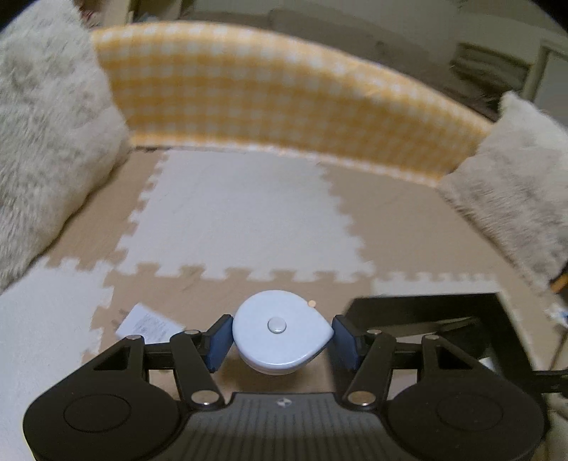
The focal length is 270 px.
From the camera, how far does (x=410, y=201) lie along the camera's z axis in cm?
47.3

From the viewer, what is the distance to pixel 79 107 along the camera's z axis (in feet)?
0.703

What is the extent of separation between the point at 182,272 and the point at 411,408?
0.238 m

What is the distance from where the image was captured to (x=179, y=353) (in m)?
0.085

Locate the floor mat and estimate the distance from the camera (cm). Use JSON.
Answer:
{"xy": [231, 220], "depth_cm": 32.0}

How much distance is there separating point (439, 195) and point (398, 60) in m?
1.390

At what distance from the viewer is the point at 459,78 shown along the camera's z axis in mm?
1408

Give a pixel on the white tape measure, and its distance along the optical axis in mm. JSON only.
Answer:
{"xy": [280, 328], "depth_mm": 136}

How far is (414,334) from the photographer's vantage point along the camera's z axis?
242mm

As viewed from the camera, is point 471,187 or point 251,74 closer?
point 251,74

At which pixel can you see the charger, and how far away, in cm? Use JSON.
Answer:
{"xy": [147, 325], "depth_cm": 18.0}

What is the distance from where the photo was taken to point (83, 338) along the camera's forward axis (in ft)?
0.571

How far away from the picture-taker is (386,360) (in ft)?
0.263

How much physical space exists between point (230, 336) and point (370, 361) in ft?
0.262

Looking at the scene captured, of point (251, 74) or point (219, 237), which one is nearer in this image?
point (219, 237)

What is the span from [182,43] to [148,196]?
24.7 cm

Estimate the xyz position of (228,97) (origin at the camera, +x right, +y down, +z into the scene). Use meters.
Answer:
(-0.090, -0.267, 0.374)

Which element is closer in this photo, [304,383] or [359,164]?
[304,383]

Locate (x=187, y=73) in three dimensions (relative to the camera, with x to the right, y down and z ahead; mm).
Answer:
(-152, -293, 324)

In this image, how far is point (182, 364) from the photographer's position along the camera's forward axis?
78 millimetres
